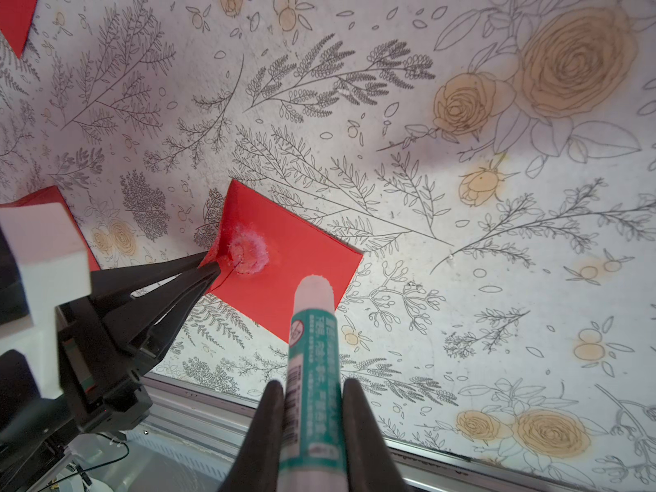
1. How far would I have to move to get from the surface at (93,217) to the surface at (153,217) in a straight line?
about 8.9 centimetres
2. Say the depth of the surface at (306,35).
about 14.4 centimetres
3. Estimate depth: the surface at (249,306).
about 22.8 centimetres
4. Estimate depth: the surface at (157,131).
about 20.0 centimetres
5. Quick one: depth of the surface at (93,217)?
about 26.4 centimetres
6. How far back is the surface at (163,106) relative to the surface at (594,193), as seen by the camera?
about 6.1 centimetres
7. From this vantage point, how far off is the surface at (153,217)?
about 23.3 centimetres
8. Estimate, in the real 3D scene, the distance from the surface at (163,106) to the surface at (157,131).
about 1.9 centimetres
